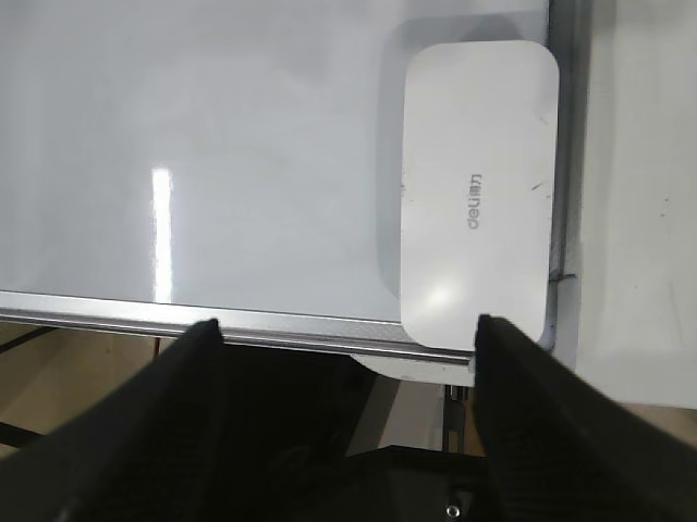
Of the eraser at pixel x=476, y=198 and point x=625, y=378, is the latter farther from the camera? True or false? True.
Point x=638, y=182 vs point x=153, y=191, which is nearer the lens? Point x=638, y=182.
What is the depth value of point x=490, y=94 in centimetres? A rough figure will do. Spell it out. Twenty-two centimetres.
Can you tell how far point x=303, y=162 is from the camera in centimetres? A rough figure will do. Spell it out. Twenty-eight centimetres.
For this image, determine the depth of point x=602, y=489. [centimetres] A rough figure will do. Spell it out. Seven centimetres.
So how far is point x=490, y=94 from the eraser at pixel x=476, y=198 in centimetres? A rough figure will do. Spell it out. Four centimetres.
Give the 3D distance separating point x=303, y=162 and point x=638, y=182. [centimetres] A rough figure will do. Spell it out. Sixteen centimetres.
